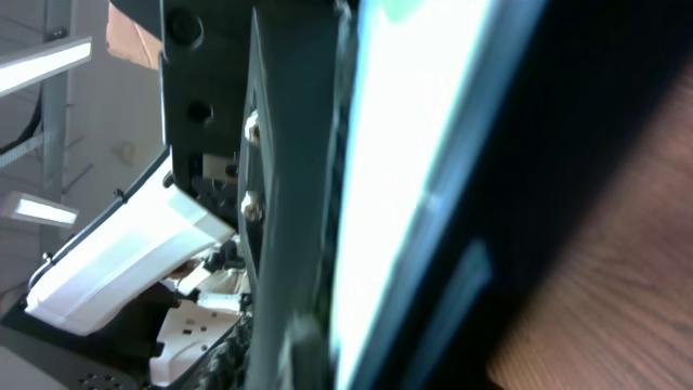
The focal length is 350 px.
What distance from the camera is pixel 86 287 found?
27.2cm

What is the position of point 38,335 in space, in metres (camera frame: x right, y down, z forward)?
(-0.249, 0.116, 0.284)

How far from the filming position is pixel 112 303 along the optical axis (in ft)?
0.929

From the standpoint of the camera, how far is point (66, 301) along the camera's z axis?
279 mm

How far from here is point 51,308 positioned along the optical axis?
283 mm

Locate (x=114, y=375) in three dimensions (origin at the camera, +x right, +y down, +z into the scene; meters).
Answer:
(-0.198, 0.157, 0.300)

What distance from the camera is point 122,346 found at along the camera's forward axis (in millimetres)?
304

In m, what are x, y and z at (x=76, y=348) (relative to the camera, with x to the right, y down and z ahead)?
(-0.223, 0.129, 0.290)

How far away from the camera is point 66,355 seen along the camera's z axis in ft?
0.944

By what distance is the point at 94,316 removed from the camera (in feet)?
0.948

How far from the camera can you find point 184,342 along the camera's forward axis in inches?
12.52

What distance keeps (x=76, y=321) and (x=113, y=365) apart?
1.94 inches

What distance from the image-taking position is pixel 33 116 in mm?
2787
